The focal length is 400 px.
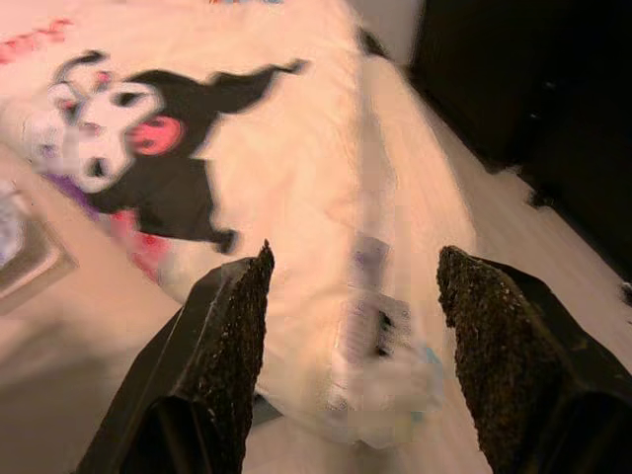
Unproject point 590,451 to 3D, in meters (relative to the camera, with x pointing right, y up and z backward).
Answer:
(0.041, -0.032, -0.060)

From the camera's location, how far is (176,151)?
30.2 centimetres

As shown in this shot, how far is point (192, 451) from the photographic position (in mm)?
62

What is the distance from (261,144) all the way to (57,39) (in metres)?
0.267

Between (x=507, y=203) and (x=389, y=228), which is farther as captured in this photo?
(x=507, y=203)

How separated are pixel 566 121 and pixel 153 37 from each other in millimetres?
815

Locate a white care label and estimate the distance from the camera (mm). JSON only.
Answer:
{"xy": [369, 331], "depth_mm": 273}

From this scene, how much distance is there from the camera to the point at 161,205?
29.0 cm

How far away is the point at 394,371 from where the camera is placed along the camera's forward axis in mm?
280

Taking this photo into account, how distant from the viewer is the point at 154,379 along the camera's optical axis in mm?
62

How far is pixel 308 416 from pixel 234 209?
0.159 metres

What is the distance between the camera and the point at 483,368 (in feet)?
0.266

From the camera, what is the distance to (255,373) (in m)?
0.090

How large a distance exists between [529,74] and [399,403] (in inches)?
32.37

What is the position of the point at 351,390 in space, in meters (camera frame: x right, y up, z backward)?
(0.025, -0.106, -0.274)

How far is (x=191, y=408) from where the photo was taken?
0.194 ft

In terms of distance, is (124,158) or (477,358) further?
(124,158)
